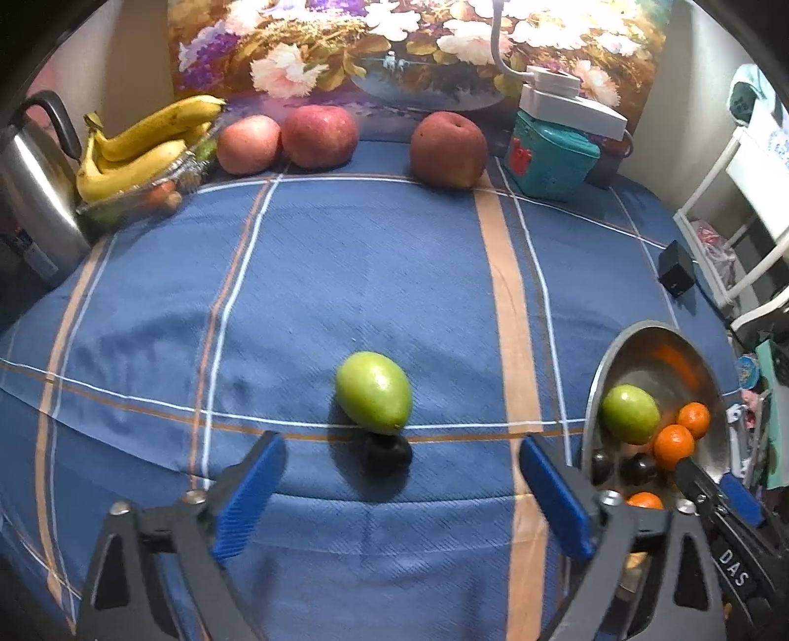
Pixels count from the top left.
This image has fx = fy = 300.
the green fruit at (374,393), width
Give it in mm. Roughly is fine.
The green fruit at (374,393) has a width of 45 mm.
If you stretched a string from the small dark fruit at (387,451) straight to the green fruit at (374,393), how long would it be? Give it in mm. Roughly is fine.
In the real scene, the small dark fruit at (387,451) and the green fruit at (374,393) are separated by 34 mm, point to point.
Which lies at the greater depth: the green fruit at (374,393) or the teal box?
Measured from the camera, the farther of the green fruit at (374,393) and the teal box is the teal box.
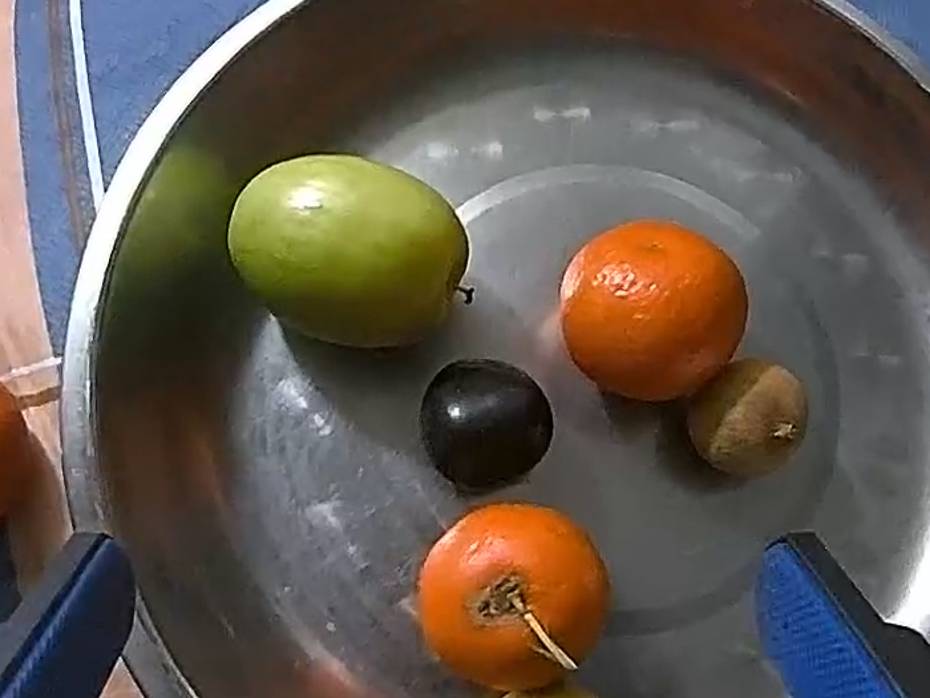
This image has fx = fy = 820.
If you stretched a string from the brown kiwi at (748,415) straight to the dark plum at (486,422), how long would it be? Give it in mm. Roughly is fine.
In the real scene, the brown kiwi and the dark plum are separated by 54 mm, point to point.
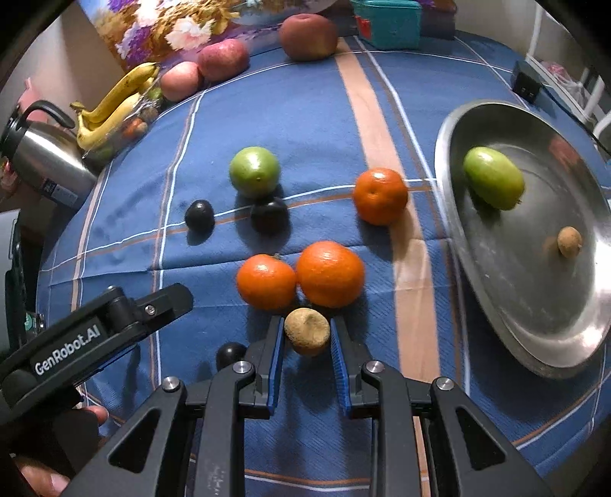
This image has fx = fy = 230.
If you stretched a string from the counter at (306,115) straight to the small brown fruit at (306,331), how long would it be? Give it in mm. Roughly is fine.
In the real scene, the counter and the small brown fruit are separated by 187 mm, point to point.
